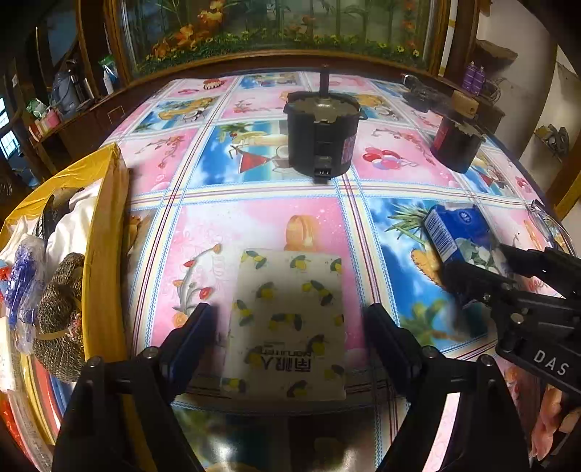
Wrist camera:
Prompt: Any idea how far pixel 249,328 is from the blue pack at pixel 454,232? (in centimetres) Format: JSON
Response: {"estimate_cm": 14.4}

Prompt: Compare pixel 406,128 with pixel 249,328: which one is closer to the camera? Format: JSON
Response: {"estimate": "pixel 249,328"}

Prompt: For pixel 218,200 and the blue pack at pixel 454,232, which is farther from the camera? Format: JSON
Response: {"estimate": "pixel 218,200"}

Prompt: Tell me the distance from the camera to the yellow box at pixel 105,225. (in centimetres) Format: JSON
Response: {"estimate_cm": 11.8}

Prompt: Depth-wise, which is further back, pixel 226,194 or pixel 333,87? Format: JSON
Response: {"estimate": "pixel 333,87"}

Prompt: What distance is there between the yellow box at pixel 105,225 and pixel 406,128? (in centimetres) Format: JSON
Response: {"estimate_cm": 36.4}

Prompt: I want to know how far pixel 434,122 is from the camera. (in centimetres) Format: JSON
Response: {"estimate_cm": 29.2}

